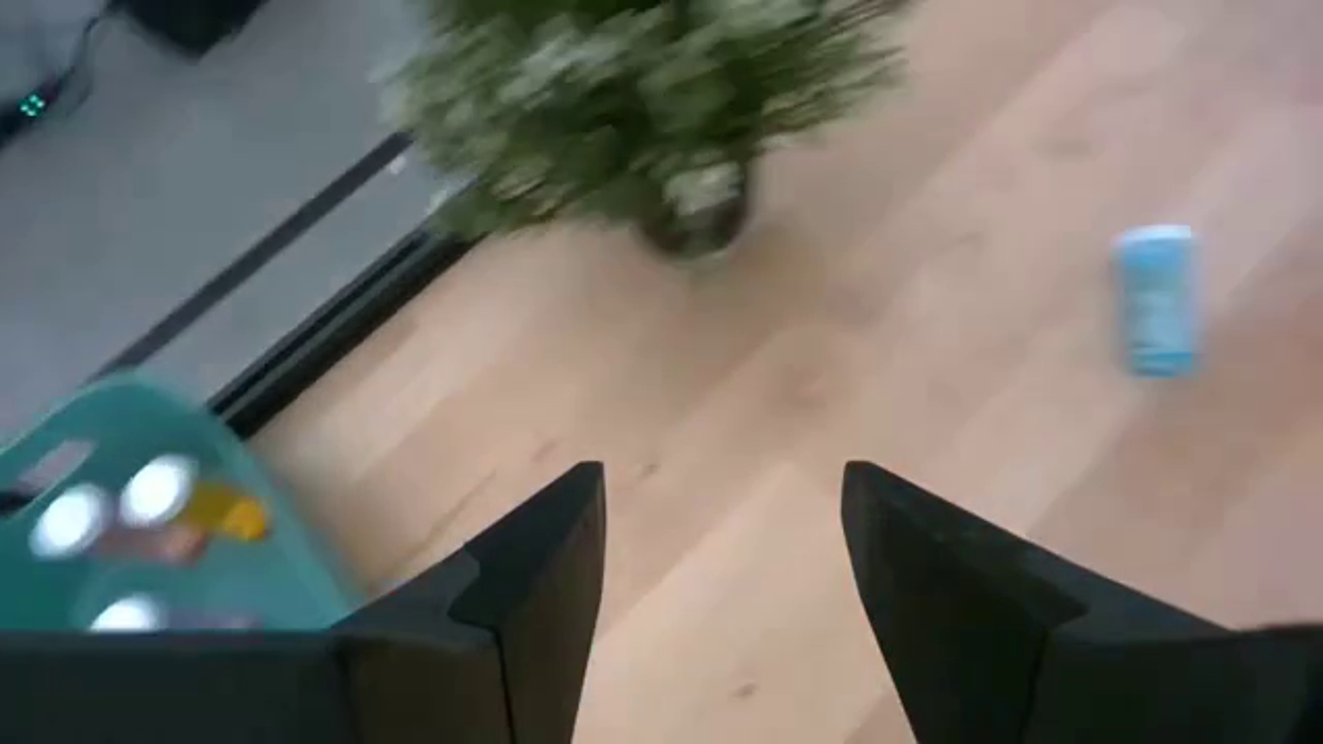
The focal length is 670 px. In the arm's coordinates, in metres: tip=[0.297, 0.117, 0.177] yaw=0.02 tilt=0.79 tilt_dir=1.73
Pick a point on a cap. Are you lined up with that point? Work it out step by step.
Cap: pixel (75, 517)
Where the gripper would land if it went straight down: (753, 611)
Gap right in the image ≈ -0.273 m
Gap up in the image ≈ 0.033 m
Image right, in the arm's axes = (cos(yaw), sin(yaw)) = (cos(0.02), sin(0.02)) = (1.000, 0.020)
Image up, in the arm's axes = (-sin(yaw), cos(yaw)) = (-0.020, 1.000)
Move = gap right * image right + gap up * image up = -0.273 * (1.000, 0.020) + 0.033 * (-0.020, 1.000) = (-0.274, 0.028) m
Goal = tip + move = (0.297, 0.117) + (-0.274, 0.028) = (0.023, 0.145) m
Length of the move = sqrt((-0.274)^2 + 0.028^2) = 0.275 m
Lined up (within 0.02 m)? 0.275 >= 0.02, so no
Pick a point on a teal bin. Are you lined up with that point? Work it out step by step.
Teal bin: pixel (273, 579)
Where the gripper would land if it went straight down: (753, 611)
Gap right in the image ≈ -0.227 m
Gap up in the image ≈ 0.017 m
Image right, in the arm's axes = (cos(yaw), sin(yaw)) = (cos(0.02), sin(0.02)) = (1.000, 0.020)
Image up, in the arm's axes = (-sin(yaw), cos(yaw)) = (-0.020, 1.000)
Move = gap right * image right + gap up * image up = -0.227 * (1.000, 0.020) + 0.017 * (-0.020, 1.000) = (-0.227, 0.012) m
Goal = tip + move = (0.297, 0.117) + (-0.227, 0.012) = (0.070, 0.129) m
Length of the move = sqrt((-0.227)^2 + 0.012^2) = 0.227 m
Lined up (within 0.02 m)? 0.227 >= 0.02, so no
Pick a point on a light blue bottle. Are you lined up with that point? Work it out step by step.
Light blue bottle: pixel (1154, 249)
Where the gripper would land if it went straight down: (753, 611)
Gap right in the image ≈ 0.182 m
Gap up in the image ≈ 0.142 m
Image right, in the arm's axes = (cos(yaw), sin(yaw)) = (cos(0.02), sin(0.02)) = (1.000, 0.020)
Image up, in the arm's axes = (-sin(yaw), cos(yaw)) = (-0.020, 1.000)
Move = gap right * image right + gap up * image up = 0.182 * (1.000, 0.020) + 0.142 * (-0.020, 1.000) = (0.179, 0.146) m
Goal = tip + move = (0.297, 0.117) + (0.179, 0.146) = (0.476, 0.263) m
Length of the move = sqrt(0.179^2 + 0.146^2) = 0.231 m
Lined up (within 0.02 m)? 0.231 >= 0.02, so no
